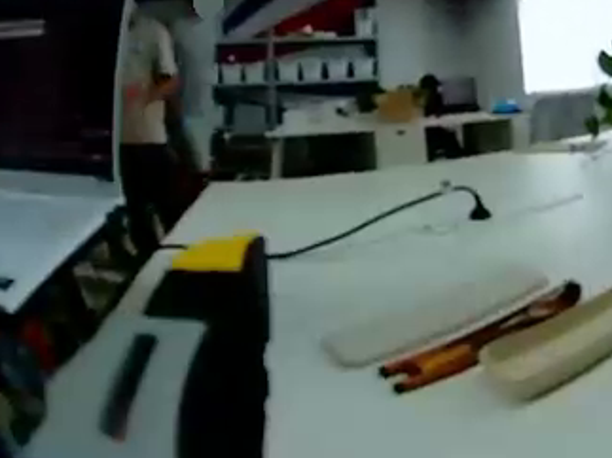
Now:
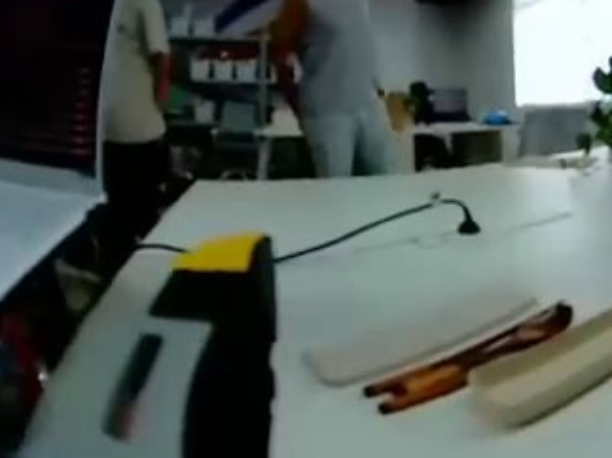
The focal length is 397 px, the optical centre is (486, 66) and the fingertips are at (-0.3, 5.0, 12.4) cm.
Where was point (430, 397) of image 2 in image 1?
[444, 375]
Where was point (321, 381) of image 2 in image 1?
[338, 363]
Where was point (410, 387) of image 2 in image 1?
[423, 366]
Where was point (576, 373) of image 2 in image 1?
[586, 348]
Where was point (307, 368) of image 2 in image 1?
[325, 351]
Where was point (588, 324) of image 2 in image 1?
[596, 301]
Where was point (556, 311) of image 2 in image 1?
[565, 289]
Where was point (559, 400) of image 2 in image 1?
[570, 373]
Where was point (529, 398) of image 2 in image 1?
[539, 372]
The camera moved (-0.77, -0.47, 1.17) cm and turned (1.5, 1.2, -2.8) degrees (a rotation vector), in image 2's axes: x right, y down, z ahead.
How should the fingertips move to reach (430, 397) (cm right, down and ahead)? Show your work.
Match in image 1: (444, 375)
Lens distortion: too large to triangulate
Estimated depth: about 20.8 cm
Right of the camera: about -4.0 cm
Down from the camera: about 23.7 cm
From the fingertips = (right, down, depth) - fingertips = (-4.0, 23.7, 20.8) - (-0.3, 5.0, 12.4) = (-3.7, 18.7, 8.4) cm
Would the fingertips close on that exact spot? no
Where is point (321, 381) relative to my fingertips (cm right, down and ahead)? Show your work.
Match in image 1: (338, 363)
Lens distortion: too large to triangulate
Estimated depth: about 21.2 cm
Right of the camera: about -12.7 cm
Down from the camera: about 24.2 cm
From the fingertips = (right, down, depth) - fingertips = (-12.7, 24.2, 21.2) - (-0.3, 5.0, 12.4) = (-12.4, 19.2, 8.8) cm
Would the fingertips close on that exact spot? no
